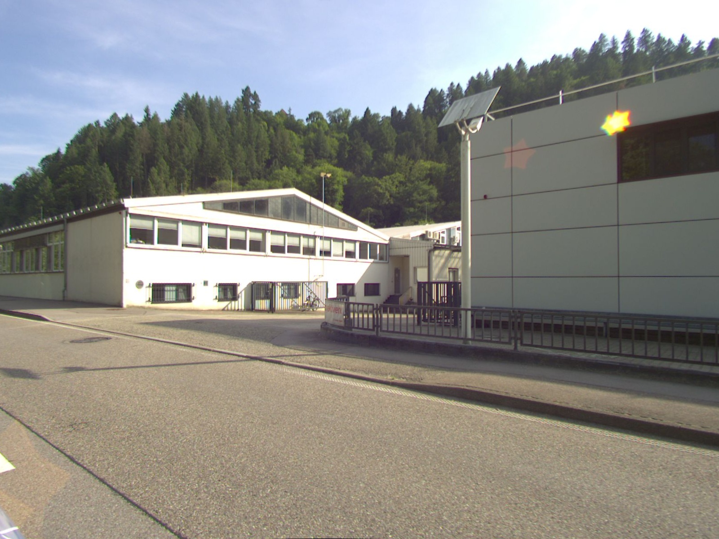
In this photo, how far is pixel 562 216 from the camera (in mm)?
14370

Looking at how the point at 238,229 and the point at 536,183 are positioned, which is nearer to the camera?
the point at 536,183

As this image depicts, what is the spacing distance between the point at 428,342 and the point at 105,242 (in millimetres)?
15506

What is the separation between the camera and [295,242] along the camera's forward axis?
25.9 m

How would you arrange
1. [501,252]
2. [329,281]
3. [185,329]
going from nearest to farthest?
[185,329] < [501,252] < [329,281]

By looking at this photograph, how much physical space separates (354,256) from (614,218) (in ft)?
61.1

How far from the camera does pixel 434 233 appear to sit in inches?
1514

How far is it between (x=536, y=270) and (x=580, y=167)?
328 cm

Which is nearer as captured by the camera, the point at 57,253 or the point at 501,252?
the point at 501,252

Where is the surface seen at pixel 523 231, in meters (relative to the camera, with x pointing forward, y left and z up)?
(15.08, -5.31, 1.22)

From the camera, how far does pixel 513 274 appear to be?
15.1 metres

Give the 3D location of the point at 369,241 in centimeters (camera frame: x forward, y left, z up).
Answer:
(3158, -63, 193)

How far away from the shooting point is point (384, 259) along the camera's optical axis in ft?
110

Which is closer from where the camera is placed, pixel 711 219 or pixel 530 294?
pixel 711 219

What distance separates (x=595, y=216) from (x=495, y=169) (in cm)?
348

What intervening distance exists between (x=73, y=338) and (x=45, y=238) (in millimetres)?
17634

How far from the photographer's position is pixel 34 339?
9.92 meters

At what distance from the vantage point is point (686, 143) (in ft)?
41.8

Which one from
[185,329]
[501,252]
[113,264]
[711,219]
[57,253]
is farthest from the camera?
[57,253]

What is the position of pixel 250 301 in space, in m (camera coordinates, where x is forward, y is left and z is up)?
(23.25, 5.77, -1.63)

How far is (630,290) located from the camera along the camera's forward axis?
13274mm

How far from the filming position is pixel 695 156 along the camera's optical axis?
12.5 metres

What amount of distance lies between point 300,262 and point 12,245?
18843mm
